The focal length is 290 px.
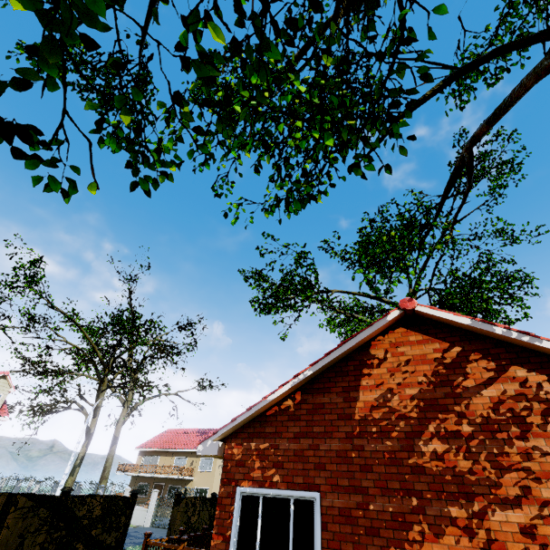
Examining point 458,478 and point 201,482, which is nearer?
point 458,478

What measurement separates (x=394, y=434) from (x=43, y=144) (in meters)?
7.24

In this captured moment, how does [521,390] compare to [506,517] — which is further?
[521,390]

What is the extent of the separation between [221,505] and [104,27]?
8430mm

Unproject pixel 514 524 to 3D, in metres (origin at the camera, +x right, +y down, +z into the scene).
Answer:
(4.00, 4.16, 4.70)

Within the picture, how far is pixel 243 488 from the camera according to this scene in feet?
21.9

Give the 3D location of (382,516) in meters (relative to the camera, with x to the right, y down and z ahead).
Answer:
(2.07, 4.61, 5.43)

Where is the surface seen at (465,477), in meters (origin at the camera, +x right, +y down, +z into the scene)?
(3.55, 3.77, 5.27)

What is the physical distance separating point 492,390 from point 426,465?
2.03 metres

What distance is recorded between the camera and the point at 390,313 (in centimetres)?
735

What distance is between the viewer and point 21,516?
27.4ft

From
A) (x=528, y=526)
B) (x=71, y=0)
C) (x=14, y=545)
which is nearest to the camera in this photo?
(x=71, y=0)

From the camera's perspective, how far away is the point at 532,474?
16.2ft

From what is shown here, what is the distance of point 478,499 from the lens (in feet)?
16.5

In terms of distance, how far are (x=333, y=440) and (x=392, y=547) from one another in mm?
1962

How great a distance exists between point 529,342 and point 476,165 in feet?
89.7

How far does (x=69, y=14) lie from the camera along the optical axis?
1.23 m

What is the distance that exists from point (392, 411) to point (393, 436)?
486mm

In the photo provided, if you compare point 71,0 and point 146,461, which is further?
point 146,461

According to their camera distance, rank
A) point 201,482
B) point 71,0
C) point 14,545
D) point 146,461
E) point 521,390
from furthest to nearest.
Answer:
point 146,461 > point 201,482 > point 14,545 > point 521,390 > point 71,0

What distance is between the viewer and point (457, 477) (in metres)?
5.30

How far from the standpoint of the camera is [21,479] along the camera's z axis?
32879 mm

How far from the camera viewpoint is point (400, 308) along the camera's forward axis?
7.34m
